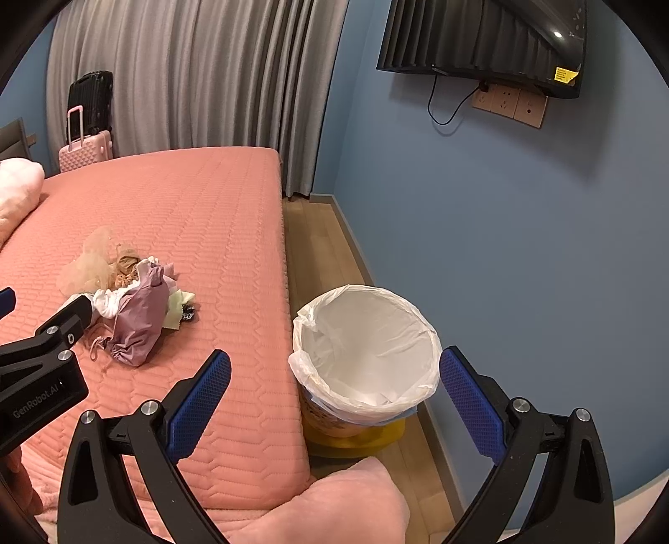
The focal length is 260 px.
Estimate the camera's range to the spot at (185,152). Answer: Somewhere near 1019mm.
Does this frame include the trash bin? Reply YES or NO. Answer: YES
